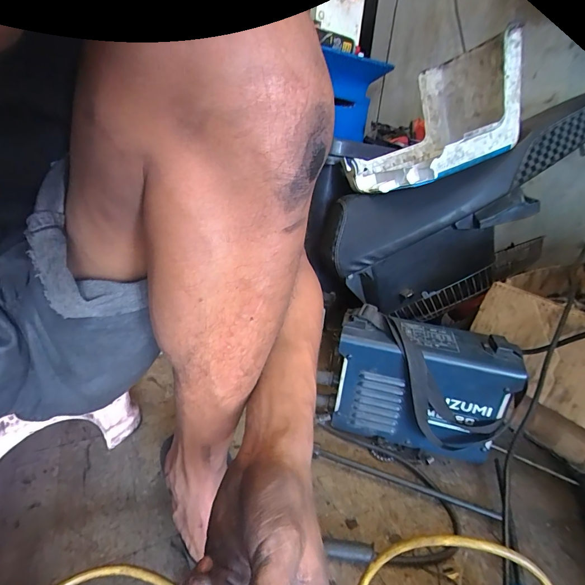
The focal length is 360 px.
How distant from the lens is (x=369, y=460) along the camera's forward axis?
0.547 m

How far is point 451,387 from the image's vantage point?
52.4 cm

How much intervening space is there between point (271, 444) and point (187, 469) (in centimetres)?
14.3

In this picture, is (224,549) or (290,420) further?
(290,420)

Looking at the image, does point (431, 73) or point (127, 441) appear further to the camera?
point (431, 73)

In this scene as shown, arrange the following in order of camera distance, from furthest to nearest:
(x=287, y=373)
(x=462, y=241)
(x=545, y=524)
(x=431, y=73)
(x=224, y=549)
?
(x=431, y=73)
(x=462, y=241)
(x=545, y=524)
(x=287, y=373)
(x=224, y=549)

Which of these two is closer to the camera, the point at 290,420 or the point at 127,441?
the point at 290,420

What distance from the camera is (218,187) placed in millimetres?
175

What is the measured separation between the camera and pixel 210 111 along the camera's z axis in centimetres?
15.2

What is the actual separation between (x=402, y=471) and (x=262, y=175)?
20.33 inches

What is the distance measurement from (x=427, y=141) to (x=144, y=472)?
938mm

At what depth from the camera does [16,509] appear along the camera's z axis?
422mm

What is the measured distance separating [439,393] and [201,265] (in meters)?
0.458

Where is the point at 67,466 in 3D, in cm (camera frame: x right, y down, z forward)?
(-30.5, 23.6, 48.5)

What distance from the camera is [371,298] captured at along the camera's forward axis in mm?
857

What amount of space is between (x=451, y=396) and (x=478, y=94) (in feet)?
2.376

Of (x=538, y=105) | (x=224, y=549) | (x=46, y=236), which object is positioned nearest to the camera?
(x=224, y=549)

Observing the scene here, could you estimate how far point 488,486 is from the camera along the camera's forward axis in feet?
1.690

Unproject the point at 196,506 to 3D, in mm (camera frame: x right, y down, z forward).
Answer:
(-93, 208, 346)

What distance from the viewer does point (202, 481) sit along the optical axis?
341 millimetres

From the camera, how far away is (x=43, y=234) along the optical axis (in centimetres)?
23.5

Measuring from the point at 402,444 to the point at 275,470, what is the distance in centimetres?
43.9

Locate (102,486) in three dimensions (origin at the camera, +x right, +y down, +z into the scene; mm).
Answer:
(-245, 250, 462)
